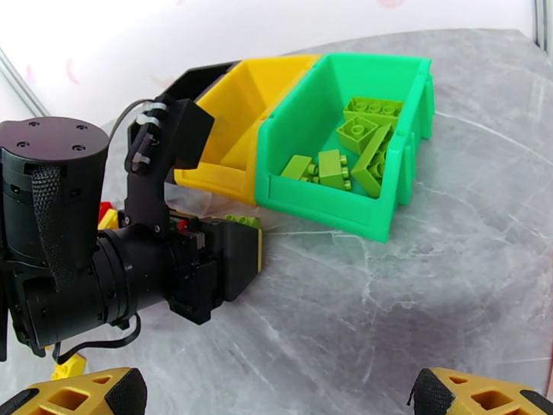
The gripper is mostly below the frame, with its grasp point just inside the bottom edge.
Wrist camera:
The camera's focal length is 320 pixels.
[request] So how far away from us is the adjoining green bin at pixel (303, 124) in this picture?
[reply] The image puts the adjoining green bin at pixel (303, 124) at a depth of 29.0 centimetres.
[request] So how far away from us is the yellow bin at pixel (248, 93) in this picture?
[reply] The image puts the yellow bin at pixel (248, 93) at a depth of 38.5 centimetres.
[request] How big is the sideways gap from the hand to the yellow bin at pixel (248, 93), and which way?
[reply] The arm's lateral step to align the jaws with the yellow bin at pixel (248, 93) is 3.8 centimetres to the left.
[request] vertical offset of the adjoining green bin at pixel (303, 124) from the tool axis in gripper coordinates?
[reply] The up/down offset of the adjoining green bin at pixel (303, 124) from the tool axis, in the gripper's frame, is 4.3 centimetres up.
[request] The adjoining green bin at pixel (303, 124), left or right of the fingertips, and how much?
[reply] Taken left-right from the claw, the adjoining green bin at pixel (303, 124) is located 2.3 centimetres to the right.
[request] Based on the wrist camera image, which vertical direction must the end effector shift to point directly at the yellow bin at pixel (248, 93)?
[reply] In the wrist camera image, pointing straight at the yellow bin at pixel (248, 93) requires the gripper to move up.
